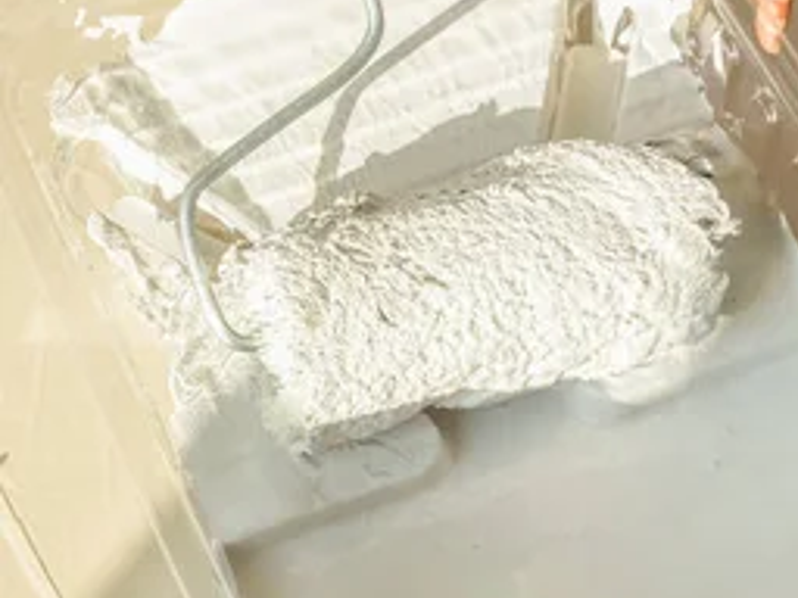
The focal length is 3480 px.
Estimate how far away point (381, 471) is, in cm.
134.6
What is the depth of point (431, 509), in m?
1.352
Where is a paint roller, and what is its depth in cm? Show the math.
Location: (453, 247)
Endpoints: (241, 141), (671, 353)
Apparent span = sqrt((671 - 241)**2 + (353 - 141)**2) = 479 px
True span ~ 18.5 cm
Depth = focal length * true span / apparent span = 3480 * 18.5 / 479 = 134.4 cm
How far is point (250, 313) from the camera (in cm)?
133.1
